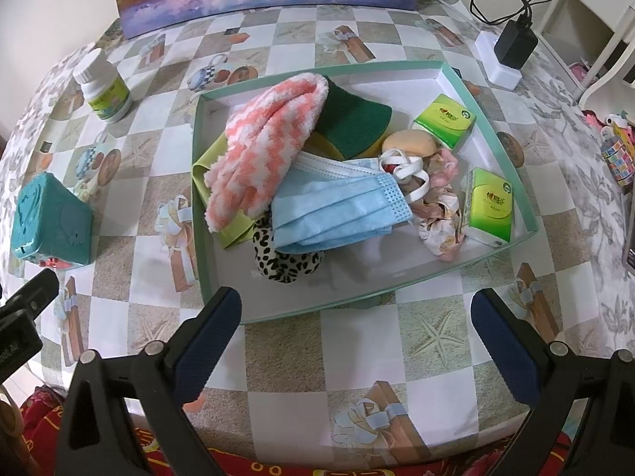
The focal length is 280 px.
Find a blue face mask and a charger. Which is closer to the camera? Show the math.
Blue face mask: at (340, 210), depth ≈ 16.6 cm
Charger: at (507, 53), depth ≈ 29.8 cm
Comparison: 16.6 < 29.8
Closer: blue face mask
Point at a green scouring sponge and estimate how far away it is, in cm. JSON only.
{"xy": [354, 120], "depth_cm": 23.7}
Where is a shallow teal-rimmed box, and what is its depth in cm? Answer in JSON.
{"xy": [481, 134], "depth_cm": 27.2}
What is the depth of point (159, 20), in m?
0.34
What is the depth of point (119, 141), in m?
0.25
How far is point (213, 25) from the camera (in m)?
0.34
